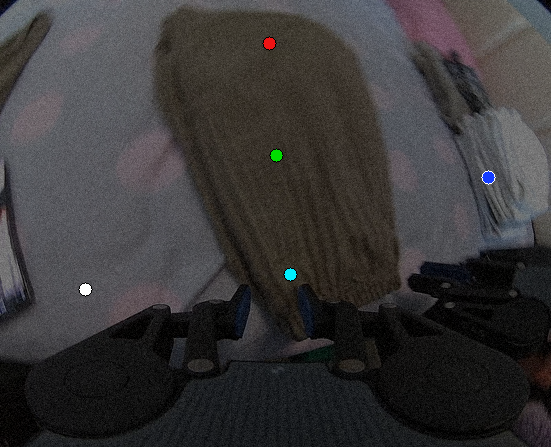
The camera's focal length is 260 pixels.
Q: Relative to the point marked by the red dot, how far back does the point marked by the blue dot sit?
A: 12.0 cm
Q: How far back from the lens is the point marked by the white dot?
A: 17.1 cm
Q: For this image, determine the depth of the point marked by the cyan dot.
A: 22.7 cm
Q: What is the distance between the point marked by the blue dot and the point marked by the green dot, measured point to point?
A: 45.7 cm
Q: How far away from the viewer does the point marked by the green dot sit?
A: 24.0 cm
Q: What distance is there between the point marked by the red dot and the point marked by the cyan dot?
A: 28.6 cm
